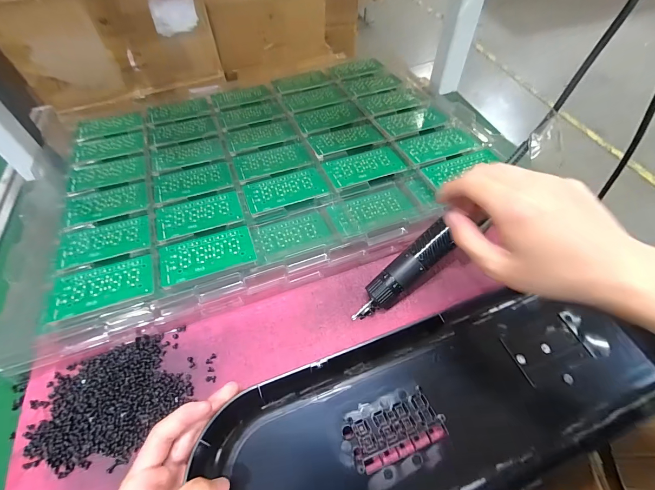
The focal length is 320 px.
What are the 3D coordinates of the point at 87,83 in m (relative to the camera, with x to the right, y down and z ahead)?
(-0.662, -0.443, 0.859)

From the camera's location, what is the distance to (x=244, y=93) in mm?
599

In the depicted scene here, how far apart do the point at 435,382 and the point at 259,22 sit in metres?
1.566

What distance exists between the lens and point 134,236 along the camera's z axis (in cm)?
38.6

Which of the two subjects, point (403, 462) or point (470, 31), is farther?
point (470, 31)

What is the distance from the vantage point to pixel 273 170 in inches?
18.02

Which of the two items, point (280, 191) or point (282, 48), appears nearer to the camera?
point (280, 191)

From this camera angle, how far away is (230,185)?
0.440m

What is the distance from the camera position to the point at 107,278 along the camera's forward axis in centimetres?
34.5

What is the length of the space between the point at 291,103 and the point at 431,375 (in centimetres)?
48.6

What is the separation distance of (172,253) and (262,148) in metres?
0.219

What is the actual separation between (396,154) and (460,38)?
0.277m

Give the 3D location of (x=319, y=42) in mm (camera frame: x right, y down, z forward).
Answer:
(-45, -954, 1550)

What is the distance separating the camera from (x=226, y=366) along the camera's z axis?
1.072 feet

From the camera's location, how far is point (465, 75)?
2362mm

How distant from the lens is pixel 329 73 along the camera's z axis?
0.634 metres

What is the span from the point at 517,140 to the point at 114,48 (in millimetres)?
2228

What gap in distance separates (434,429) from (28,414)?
1.303ft

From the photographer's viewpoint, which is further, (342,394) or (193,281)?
(193,281)

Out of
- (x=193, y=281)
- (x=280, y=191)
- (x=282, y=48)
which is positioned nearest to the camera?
(x=193, y=281)

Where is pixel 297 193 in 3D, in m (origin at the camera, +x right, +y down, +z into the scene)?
(-0.041, -0.067, 0.426)

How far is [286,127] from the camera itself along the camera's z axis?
20.60 inches

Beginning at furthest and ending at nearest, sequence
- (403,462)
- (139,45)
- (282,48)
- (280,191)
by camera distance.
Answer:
(282,48)
(139,45)
(280,191)
(403,462)
